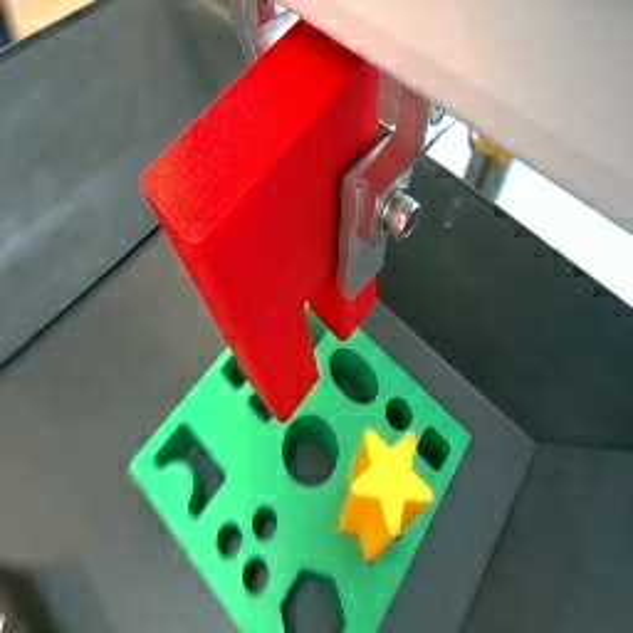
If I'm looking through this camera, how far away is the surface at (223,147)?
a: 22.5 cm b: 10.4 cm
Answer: b
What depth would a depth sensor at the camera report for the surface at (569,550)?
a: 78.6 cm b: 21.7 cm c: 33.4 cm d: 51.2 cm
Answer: c
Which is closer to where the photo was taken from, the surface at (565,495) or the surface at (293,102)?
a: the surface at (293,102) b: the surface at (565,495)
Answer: a
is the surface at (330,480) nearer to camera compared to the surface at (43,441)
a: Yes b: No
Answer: a
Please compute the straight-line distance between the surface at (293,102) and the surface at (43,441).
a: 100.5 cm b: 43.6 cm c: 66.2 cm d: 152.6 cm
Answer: b
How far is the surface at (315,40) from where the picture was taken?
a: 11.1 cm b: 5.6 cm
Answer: a
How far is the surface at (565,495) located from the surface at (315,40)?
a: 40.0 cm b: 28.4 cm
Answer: a
